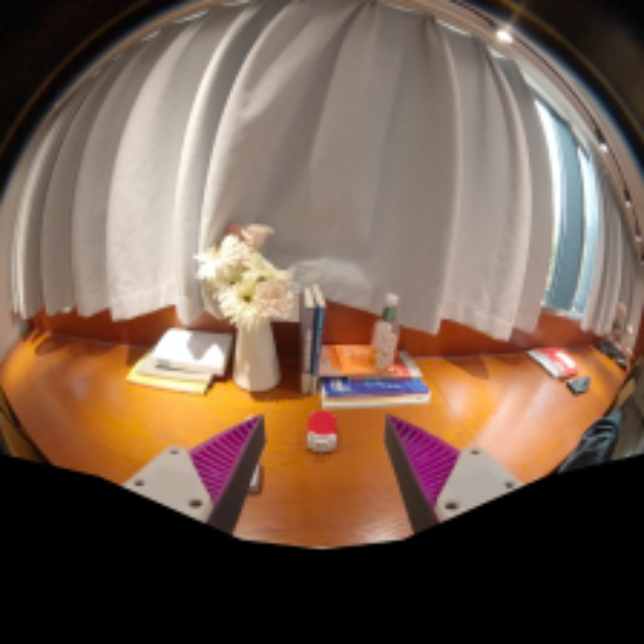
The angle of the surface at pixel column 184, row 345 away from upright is 81°.
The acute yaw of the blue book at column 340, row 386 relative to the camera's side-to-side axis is 4°.
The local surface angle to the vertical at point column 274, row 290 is 34°.
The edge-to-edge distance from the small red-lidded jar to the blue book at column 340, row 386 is 100 millimetres.
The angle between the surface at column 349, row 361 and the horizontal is 1°.
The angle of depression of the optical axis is 24°.
